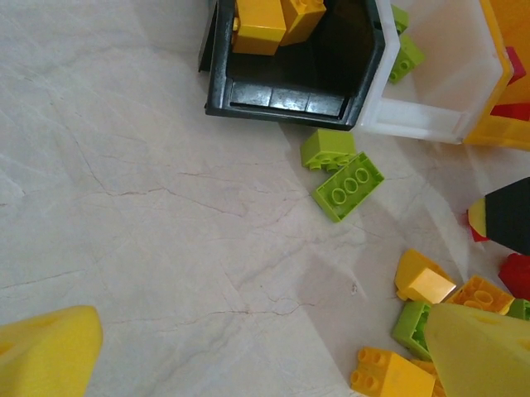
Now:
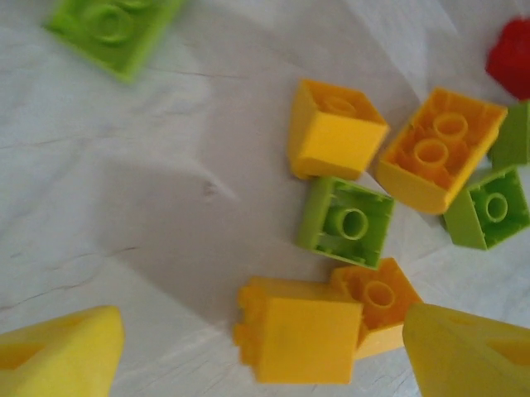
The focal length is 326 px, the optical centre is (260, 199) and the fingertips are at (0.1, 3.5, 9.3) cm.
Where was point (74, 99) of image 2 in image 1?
[307, 220]
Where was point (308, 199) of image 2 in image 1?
[402, 312]
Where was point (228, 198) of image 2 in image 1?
[362, 296]
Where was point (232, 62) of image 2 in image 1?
[377, 228]
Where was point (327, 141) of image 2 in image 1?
[424, 283]
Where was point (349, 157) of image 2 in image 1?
[432, 295]
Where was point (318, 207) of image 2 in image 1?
[414, 315]
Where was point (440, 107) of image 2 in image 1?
[477, 286]
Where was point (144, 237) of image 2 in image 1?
[318, 301]
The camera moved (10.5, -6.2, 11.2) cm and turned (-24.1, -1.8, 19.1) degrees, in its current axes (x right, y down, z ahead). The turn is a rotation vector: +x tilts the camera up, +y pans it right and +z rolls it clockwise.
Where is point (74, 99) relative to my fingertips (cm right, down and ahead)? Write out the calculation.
In image 1: (307, 220)
Lens distortion: small
With the camera's turn undone = (307, 220) rotated by (24.1, 1.8, -19.1) degrees = (302, 60)
Disparity in x = 302 − 74 = 228 px
Pixels from centre = 302 − 260 = 42 px
Depth = (focal length × move right − pixels from centre × move ahead) / disparity = (326 × 10.5 − 42 × 11.2) / 228 = (3423 − 470.4) / 228 = 2952.6 / 228 = 12.9 cm
Right of the camera = (x − centre x) × depth / focal length = (74 − 260) × 12.9 / 326 = -7.4 cm
Down from the camera = (y − centre y) × depth / focal length = (99 − 199) × 12.9 / 326 = -4.0 cm
Offset = (right, down, depth) − fingertips = (-7.4, -4.0, 12.9) − (0.1, 3.5, 9.3) = (-7.5, -7.5, 3.6) cm
Is that point where the fingertips would close? no
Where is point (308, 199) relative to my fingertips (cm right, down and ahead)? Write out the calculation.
In image 1: (402, 312)
Lens distortion: small
With the camera's turn undone = (402, 312) rotated by (24.1, 1.8, -19.1) degrees = (417, 120)
Disparity in x = 417 − 308 = 109 px
Pixels from centre = 417 − 260 = 157 px
Depth = (focal length × move right − pixels from centre × move ahead) / disparity = (326 × 10.5 − 157 × 11.2) / 109 = (3423 − 1758.4) / 109 = 1664.6 / 109 = 15.3 cm
Right of the camera = (x − centre x) × depth / focal length = (308 − 260) × 15.3 / 326 = 2.3 cm
Down from the camera = (y − centre y) × depth / focal length = (199 − 199) × 15.3 / 326 = 0.0 cm
Offset = (right, down, depth) − fingertips = (2.3, 0.0, 15.3) − (0.1, 3.5, 9.3) = (2.2, -3.5, 6.0) cm
Is that point where the fingertips would close? no
